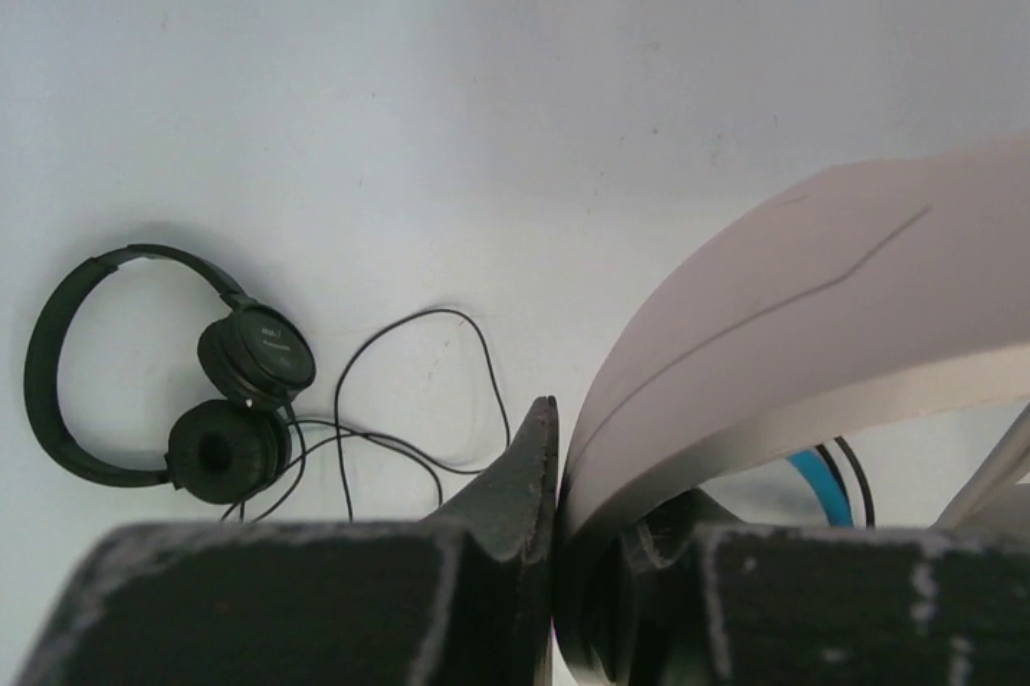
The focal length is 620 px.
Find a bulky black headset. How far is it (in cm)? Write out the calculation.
Pixel: (228, 449)
Edge pixels: (129, 486), (204, 261)
Size in the image = sqrt((204 - 129)^2 + (486 - 261)^2) = 237 px
Actual size ≈ 15.5 cm
Distance = focal length * actual size / size in the image = 620 * 15.5 / 237 = 40.5 cm
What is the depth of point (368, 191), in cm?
45.3
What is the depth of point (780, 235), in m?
0.079
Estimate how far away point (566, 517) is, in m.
0.089
